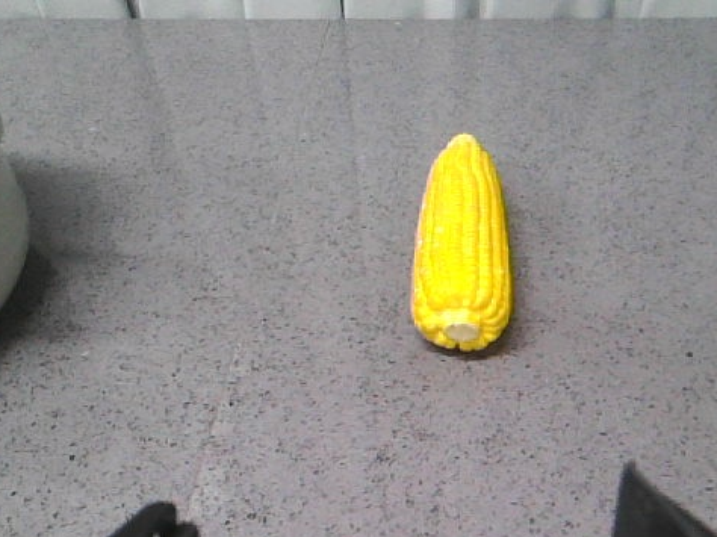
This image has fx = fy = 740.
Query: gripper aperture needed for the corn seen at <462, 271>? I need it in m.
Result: roughly 0.048 m
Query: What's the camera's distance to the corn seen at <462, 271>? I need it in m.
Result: roughly 0.369 m
